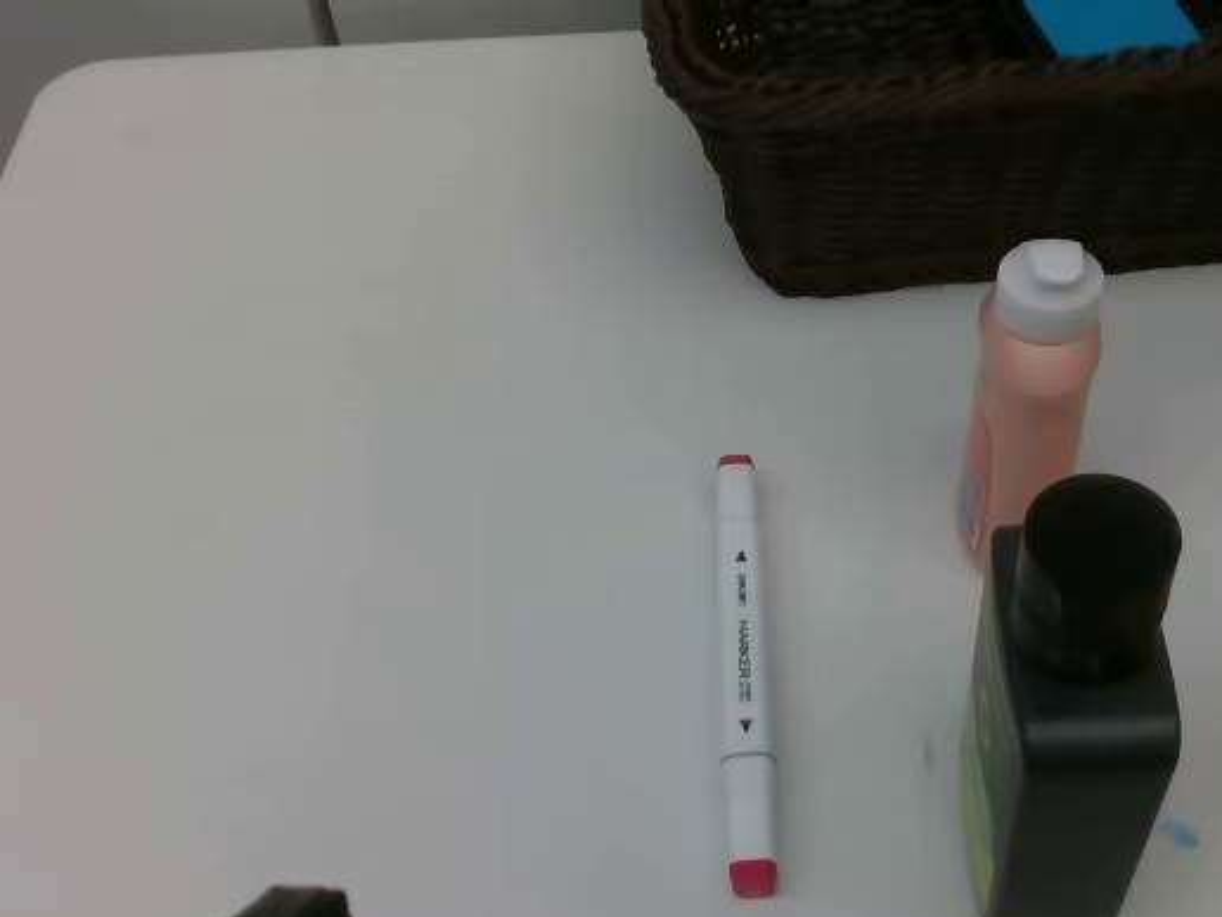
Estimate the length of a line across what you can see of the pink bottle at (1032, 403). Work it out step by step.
True size ≈ 3.1 cm
Opposite edges: (974, 397), (1082, 409)
Apparent size = √((1082 − 974)² + (409 − 397)²) = 109 px
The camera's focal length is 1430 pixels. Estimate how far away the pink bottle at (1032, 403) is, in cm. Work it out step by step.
Depth = focal length × true size / apparent size = 1430 × 3.1 / 109 = 40.7 cm
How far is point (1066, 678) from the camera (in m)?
0.30
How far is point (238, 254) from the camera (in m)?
0.55
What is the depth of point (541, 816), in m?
0.41
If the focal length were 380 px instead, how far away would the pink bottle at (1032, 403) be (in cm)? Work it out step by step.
Depth = focal length × true size / apparent size = 380 × 3.1 / 109 = 10.8 cm
